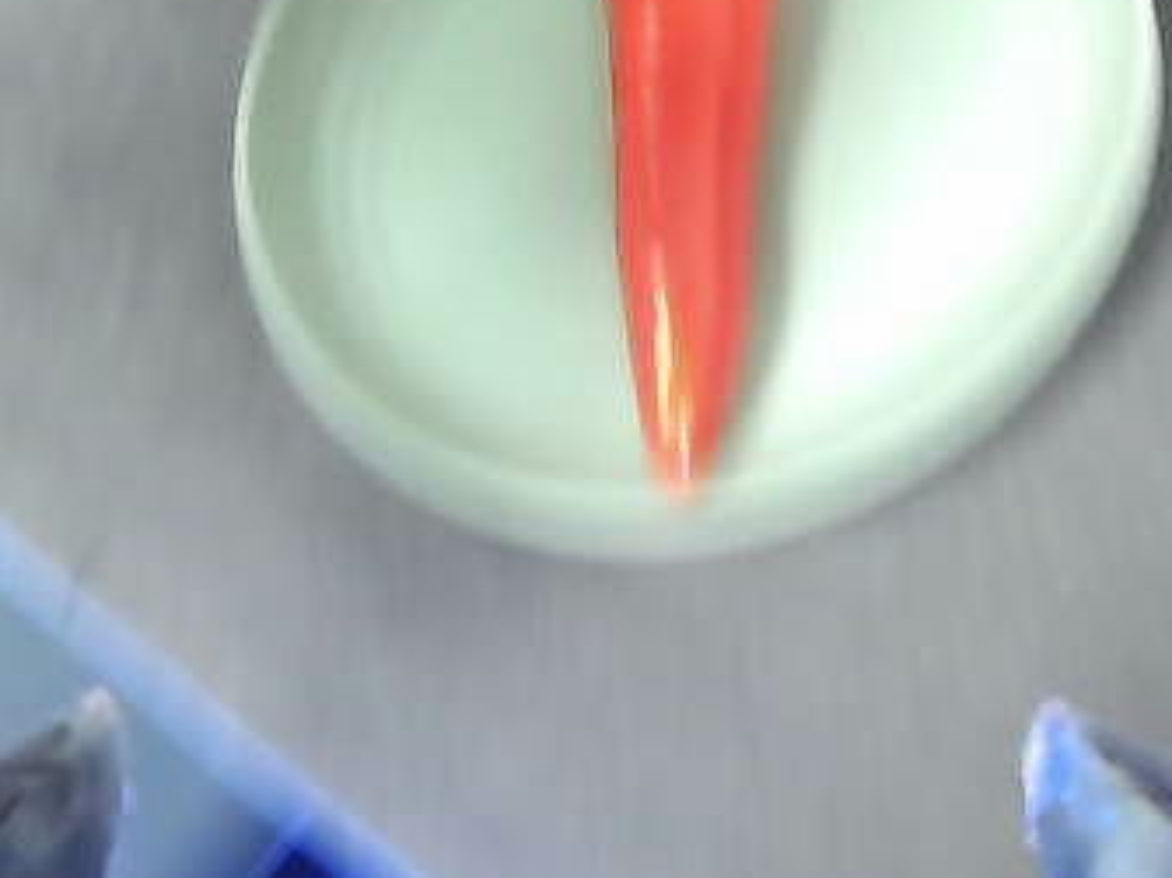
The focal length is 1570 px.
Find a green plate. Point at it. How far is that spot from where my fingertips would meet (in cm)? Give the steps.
Where the fingertips would meet: at (582, 750), depth ≈ 13.4 cm
Green plate: at (963, 47), depth ≈ 34.7 cm
Forward = object depth - fingertip depth = 34.7 - 13.4 = 21.3 cm
Right of the fingertips ≈ 8.3 cm
Down from the fingertips ≈ -11.4 cm
Total distance = sqrt(forward^2 + right^2 + down^2) = sqrt(21.3^2 + 8.3^2 + (-11.4)^2) = 25.5 cm
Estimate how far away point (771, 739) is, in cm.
31.9
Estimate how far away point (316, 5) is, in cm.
37.5
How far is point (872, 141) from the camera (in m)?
0.347
